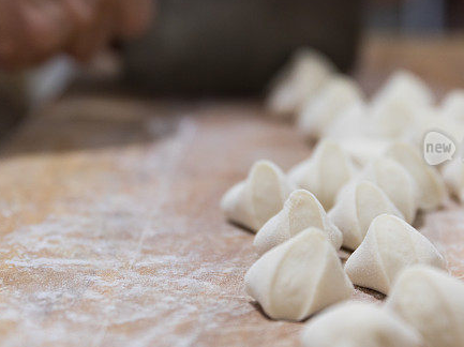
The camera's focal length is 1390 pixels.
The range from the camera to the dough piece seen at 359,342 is 0.38 m.
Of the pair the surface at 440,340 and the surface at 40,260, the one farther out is the surface at 40,260.
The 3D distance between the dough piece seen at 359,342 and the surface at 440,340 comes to 0.03 m.
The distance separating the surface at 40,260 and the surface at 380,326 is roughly 0.13 m.
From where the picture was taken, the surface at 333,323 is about 0.38 m away.
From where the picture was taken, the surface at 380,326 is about 0.38 m away.
